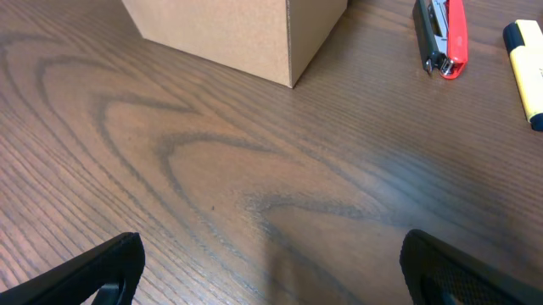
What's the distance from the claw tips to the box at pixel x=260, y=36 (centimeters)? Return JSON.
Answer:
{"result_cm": 17.3}
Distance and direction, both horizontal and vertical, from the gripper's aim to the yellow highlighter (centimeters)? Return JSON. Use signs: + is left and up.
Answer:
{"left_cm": -22.2, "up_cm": 6.4}
